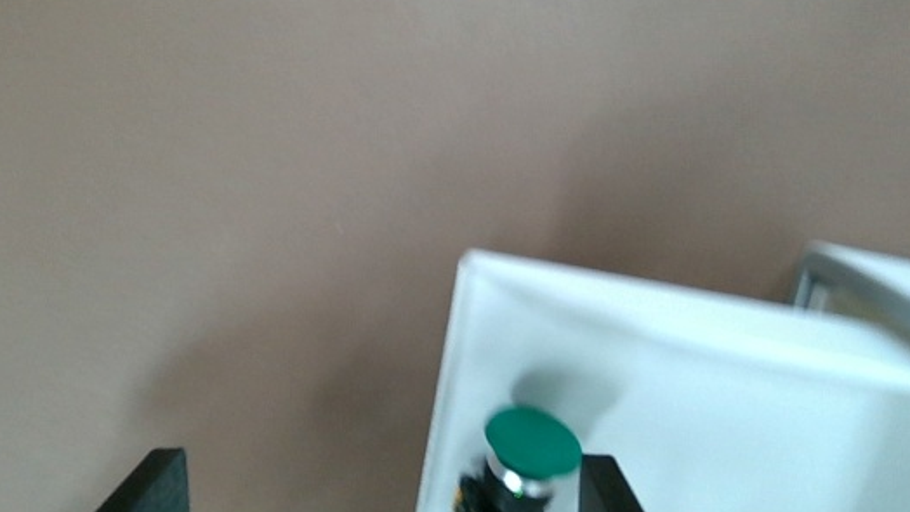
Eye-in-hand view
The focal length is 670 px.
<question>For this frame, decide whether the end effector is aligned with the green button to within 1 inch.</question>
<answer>No.</answer>
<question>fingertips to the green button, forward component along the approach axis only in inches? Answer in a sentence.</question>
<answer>Along the gripper's pointing direction, the green button lies ahead of the fingertips by 2 inches.</answer>
